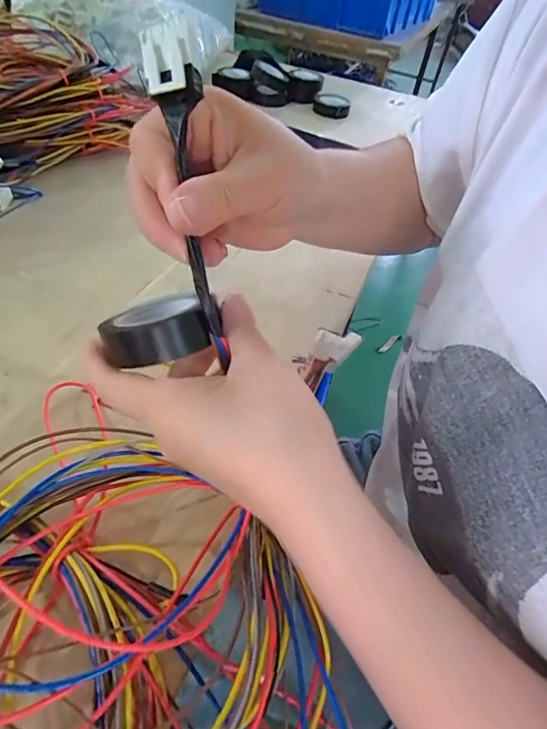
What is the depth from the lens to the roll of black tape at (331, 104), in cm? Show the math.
Opposite edges: (312, 105), (350, 105)
True size parallel to the image plane ≈ 6.3 cm
Size in pixels = 350 − 312 = 38 px
Focal length ≈ 440 px
Distance from the camera = focal length × true size ÷ size in pixels = 440 × 6.3 ÷ 38 = 72.9 cm
